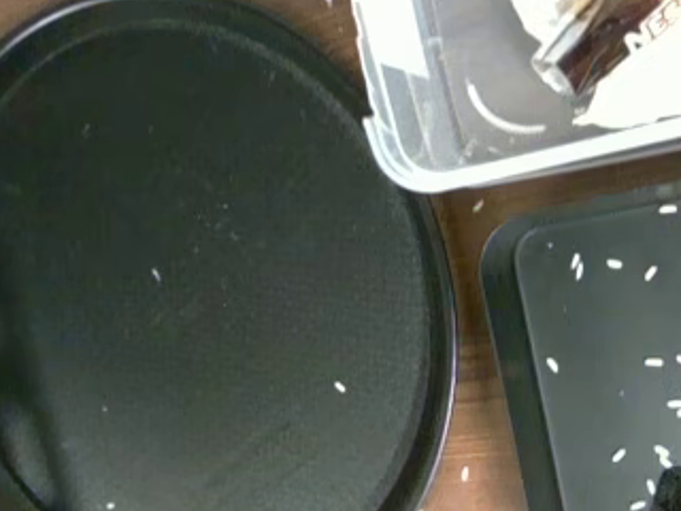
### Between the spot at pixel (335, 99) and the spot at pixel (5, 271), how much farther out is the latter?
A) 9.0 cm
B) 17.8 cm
A)

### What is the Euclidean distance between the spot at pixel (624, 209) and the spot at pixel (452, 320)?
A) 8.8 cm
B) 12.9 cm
A)

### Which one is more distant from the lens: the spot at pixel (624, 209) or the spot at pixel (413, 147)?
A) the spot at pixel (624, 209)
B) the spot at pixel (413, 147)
A)

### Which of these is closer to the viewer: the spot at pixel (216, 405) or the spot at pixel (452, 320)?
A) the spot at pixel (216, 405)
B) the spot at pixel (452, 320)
B)

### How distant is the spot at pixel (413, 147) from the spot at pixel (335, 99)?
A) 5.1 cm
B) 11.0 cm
B)

